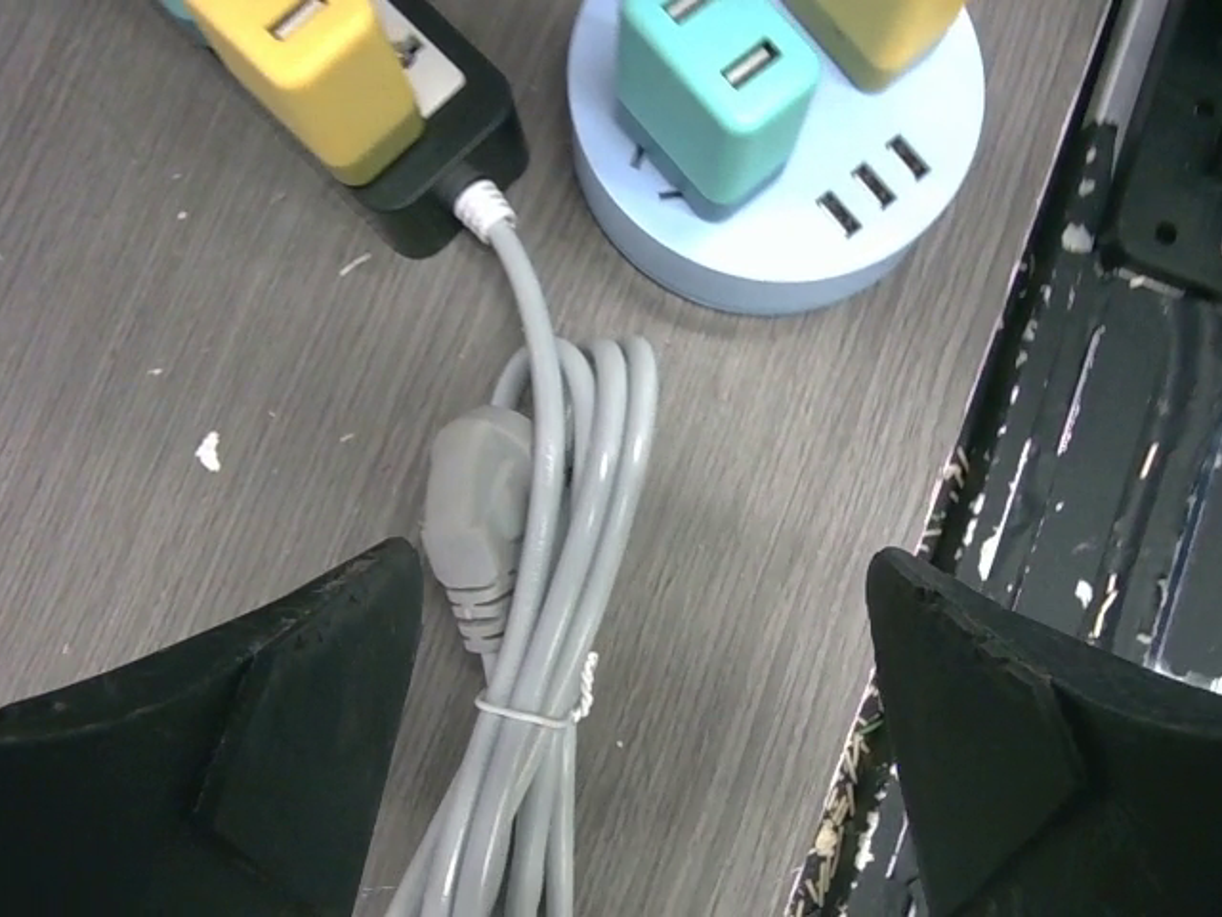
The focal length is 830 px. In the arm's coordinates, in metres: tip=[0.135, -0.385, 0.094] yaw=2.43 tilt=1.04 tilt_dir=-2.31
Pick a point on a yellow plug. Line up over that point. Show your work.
Yellow plug: at (304, 48)
Going straight down, the gripper lands at: (636, 575)
Error right in the picture ≈ -0.066 m
Error up in the picture ≈ 0.098 m
Picture right, in the arm's axes = (cos(yaw), sin(yaw)) = (cos(2.43), sin(2.43)) = (-0.757, 0.653)
Picture up, in the arm's axes = (-sin(yaw), cos(yaw)) = (-0.653, -0.757)
Move = error right * picture right + error up * picture up = -0.066 * (-0.757, 0.653) + 0.098 * (-0.653, -0.757) = (-0.014, -0.117) m
New position = tip + move = (0.135, -0.385) + (-0.014, -0.117) = (0.121, -0.502) m
Distance to move = sqrt((-0.014)^2 + (-0.117)^2) = 0.118 m
Lined up to begin with (within 0.02 m)? 0.118 >= 0.02, so no
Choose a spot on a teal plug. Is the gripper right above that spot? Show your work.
Teal plug: at (715, 56)
Going straight down, the gripper lands at: (636, 575)
Error right in the picture ≈ 0.013 m
Error up in the picture ≈ 0.098 m
Picture right, in the arm's axes = (cos(yaw), sin(yaw)) = (cos(2.43), sin(2.43)) = (-0.757, 0.653)
Picture up, in the arm's axes = (-sin(yaw), cos(yaw)) = (-0.653, -0.757)
Move = error right * picture right + error up * picture up = 0.013 * (-0.757, 0.653) + 0.098 * (-0.653, -0.757) = (-0.074, -0.066) m
New position = tip + move = (0.135, -0.385) + (-0.074, -0.066) = (0.061, -0.451) m
Distance to move = sqrt((-0.074)^2 + (-0.066)^2) = 0.099 m
Lined up (within 0.02 m)? 0.099 >= 0.02, so no
